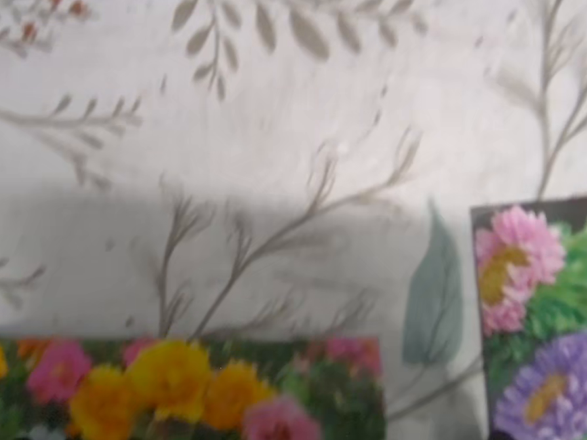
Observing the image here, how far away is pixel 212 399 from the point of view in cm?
10.1

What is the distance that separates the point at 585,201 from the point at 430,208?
3.4 centimetres

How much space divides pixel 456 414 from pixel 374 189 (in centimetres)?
5.0

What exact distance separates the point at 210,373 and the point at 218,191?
0.130 ft

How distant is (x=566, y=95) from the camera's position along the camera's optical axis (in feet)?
0.350

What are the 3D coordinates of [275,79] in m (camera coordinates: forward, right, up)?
(0.105, -0.005, 0.032)

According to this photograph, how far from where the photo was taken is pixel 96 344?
0.333 ft

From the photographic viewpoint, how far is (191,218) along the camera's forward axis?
0.340 ft

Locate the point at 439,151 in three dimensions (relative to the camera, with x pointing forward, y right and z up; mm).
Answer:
(106, 33, 15)

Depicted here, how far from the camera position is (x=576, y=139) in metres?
0.106

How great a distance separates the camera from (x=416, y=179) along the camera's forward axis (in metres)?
0.105

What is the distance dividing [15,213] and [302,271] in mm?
71

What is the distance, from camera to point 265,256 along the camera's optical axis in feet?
0.341

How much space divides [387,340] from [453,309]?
1.6cm

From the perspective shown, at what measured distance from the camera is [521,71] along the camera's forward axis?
0.350ft

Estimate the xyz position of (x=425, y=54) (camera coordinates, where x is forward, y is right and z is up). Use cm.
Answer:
(10.6, 3.0, 3.7)

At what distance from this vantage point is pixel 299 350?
103 mm

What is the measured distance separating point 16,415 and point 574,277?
0.434ft
